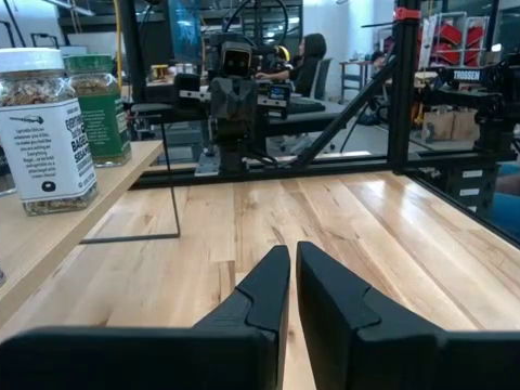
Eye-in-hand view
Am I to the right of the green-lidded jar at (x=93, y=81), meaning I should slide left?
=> Yep.
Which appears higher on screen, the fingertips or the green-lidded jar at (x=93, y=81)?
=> The green-lidded jar at (x=93, y=81) is higher in the shot.
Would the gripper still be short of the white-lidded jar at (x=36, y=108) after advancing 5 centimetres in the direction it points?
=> Yep.
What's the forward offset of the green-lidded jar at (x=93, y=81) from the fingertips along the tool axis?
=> About 0.274 metres along the axis.
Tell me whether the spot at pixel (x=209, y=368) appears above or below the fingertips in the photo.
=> In the photo, the spot at pixel (x=209, y=368) is below the fingertips.
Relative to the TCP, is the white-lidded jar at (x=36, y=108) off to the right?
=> Nope.
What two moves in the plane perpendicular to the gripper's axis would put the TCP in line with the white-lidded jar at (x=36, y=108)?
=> It's 0.156 metres left and 0.033 metres up in the gripper's frame.
